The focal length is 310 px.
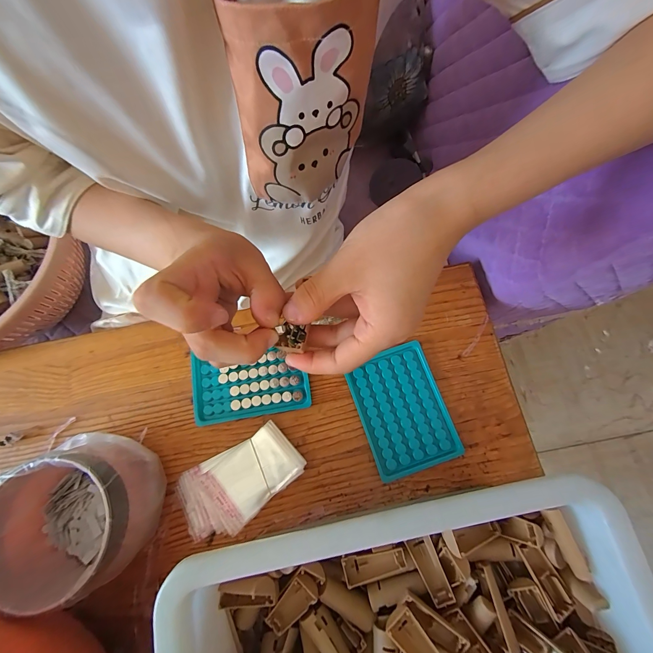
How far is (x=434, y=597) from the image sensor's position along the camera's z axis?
0.756 feet

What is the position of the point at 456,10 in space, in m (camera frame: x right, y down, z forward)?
(0.160, -0.389, 0.376)

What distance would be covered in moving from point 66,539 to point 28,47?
405 millimetres

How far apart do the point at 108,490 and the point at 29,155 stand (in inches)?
10.65

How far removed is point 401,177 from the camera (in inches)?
18.43

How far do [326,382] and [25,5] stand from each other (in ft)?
1.094

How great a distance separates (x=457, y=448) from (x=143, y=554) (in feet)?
1.127

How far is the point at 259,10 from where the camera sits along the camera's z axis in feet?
0.446

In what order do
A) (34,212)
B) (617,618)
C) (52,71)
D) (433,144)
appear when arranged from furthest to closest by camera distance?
1. (433,144)
2. (34,212)
3. (617,618)
4. (52,71)

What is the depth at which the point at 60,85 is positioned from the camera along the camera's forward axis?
16.9cm

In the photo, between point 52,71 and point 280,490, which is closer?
point 52,71

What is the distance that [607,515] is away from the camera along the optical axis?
0.671ft

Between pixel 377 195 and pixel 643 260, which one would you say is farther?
pixel 377 195

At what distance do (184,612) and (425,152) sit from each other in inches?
23.49

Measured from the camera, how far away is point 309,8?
0.136 meters

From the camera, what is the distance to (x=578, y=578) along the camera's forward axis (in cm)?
22.1

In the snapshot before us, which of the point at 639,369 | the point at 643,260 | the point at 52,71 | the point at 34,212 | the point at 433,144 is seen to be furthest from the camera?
the point at 639,369

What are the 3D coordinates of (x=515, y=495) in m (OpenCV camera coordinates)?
(0.128, 0.114, 0.206)

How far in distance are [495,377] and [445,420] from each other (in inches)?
3.10

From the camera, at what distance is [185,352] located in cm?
36.9

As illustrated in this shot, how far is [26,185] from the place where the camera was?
0.231 m

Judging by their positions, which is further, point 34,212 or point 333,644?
point 34,212

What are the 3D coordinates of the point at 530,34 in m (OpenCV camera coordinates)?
(0.131, -0.188, 0.197)
